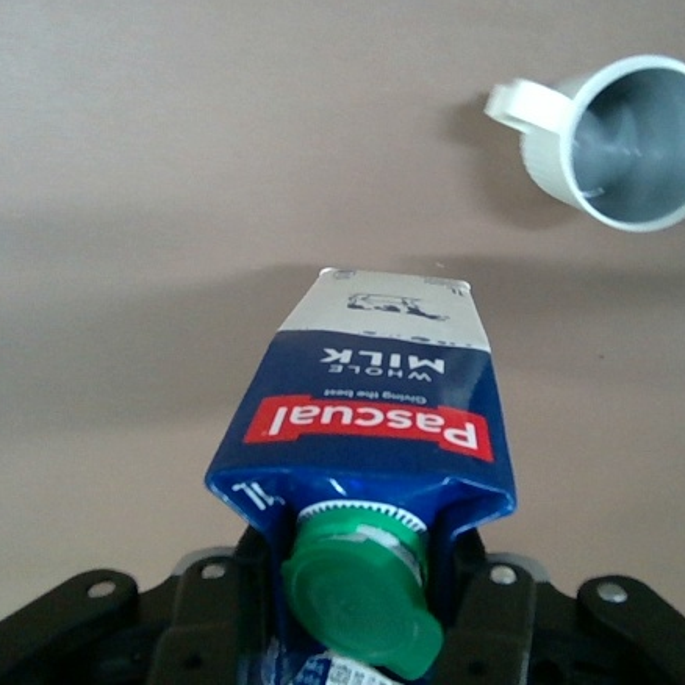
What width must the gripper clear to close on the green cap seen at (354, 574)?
About 0.028 m
